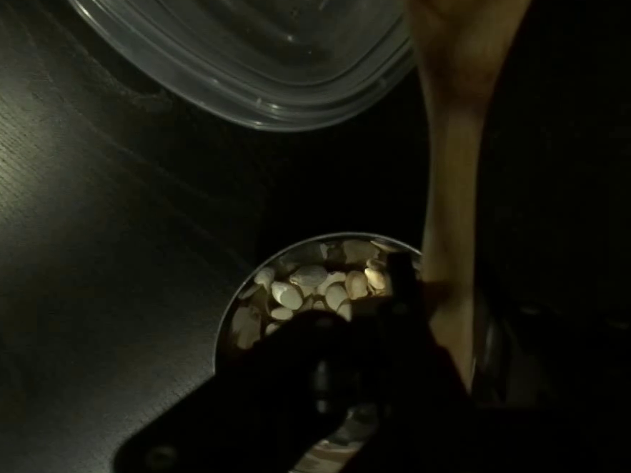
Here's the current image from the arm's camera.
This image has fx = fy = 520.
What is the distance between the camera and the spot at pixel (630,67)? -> Approx. 11.3 inches
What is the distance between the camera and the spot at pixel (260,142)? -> Approx. 11.2 inches
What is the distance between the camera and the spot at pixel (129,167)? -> Approx. 11.2 inches
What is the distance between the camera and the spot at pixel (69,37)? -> Approx. 10.7 inches
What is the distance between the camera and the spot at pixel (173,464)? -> Approx. 3.2 inches
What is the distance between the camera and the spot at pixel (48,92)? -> Approx. 10.9 inches
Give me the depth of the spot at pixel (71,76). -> Approx. 10.9 inches
